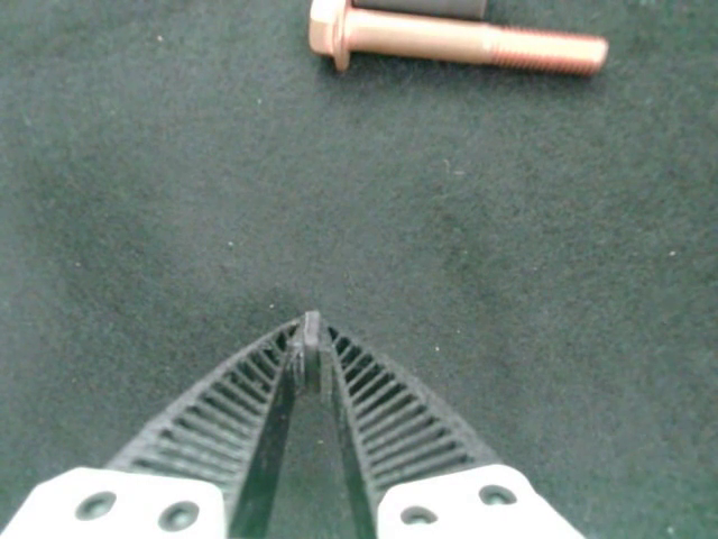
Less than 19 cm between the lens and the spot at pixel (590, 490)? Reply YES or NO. YES.
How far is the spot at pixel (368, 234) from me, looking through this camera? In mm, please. 135 mm.
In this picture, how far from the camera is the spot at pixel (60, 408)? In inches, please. 5.7 in.
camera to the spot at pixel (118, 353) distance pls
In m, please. 0.143 m.
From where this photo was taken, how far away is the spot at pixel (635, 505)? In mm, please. 122 mm.
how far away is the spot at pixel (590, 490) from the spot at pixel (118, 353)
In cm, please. 12.9 cm.
